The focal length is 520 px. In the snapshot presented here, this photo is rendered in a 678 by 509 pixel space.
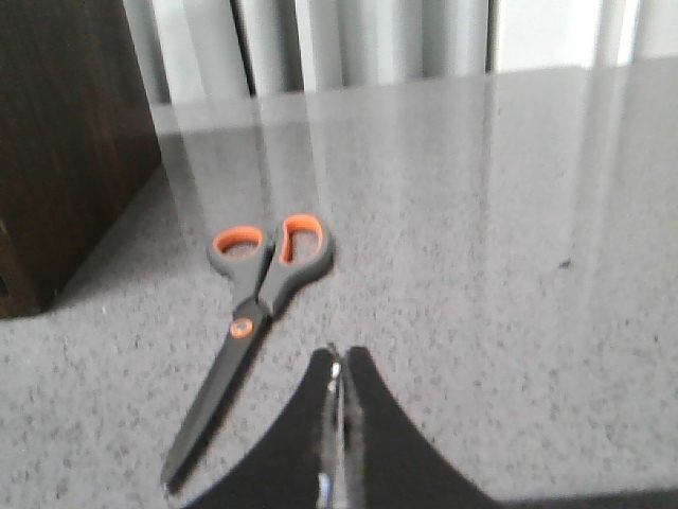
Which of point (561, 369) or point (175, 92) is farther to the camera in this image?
point (175, 92)

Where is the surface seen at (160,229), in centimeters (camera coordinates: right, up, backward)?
(-13.1, 1.0, -37.3)

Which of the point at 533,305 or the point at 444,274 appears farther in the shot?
the point at 444,274

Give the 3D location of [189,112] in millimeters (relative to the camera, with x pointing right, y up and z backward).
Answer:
(-199, 169, -674)

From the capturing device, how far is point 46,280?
0.29 m

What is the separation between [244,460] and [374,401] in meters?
0.03

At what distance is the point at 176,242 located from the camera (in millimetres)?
352

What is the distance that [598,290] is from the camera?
0.26 metres

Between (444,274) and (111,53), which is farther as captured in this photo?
(111,53)

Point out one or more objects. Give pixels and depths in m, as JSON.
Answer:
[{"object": "scissors", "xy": [259, 290], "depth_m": 0.279}]

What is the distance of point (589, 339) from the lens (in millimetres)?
231

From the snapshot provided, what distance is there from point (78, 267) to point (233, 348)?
15.1 cm

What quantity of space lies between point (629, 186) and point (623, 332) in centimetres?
17.3

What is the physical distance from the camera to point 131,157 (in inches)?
16.80

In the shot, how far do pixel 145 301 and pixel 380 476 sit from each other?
25.2cm

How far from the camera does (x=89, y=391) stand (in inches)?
9.06

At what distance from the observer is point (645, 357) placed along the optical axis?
21.8cm

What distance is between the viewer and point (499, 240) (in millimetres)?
315
